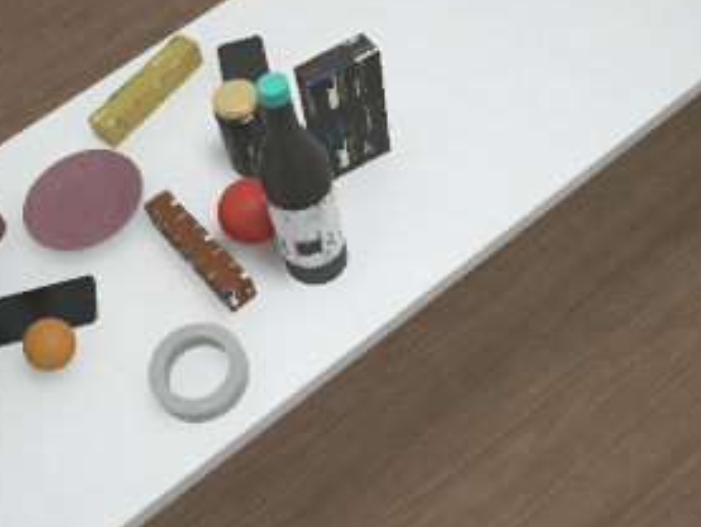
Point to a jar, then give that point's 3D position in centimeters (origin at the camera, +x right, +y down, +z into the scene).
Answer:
(241, 122), at (-13.2, -17.0, 102.3)

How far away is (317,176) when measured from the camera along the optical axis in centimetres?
86.7

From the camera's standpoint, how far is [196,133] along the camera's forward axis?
1173mm

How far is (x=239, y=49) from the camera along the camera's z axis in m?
1.242

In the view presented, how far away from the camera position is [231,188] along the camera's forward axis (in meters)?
1.020

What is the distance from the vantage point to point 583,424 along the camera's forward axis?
1.862 m

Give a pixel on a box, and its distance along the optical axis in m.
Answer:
[345, 102], 1.003 m

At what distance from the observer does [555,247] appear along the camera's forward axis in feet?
6.870

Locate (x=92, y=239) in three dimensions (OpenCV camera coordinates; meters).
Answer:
(-0.333, -0.030, 1.074)

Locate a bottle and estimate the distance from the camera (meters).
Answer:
(299, 188), 0.864 meters

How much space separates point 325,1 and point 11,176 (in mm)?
537

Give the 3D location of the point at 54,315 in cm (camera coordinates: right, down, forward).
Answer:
(-36.4, 6.5, 102.4)

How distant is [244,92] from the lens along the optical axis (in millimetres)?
1023

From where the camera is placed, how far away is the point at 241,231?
3.314 feet

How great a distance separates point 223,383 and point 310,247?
17.7 centimetres
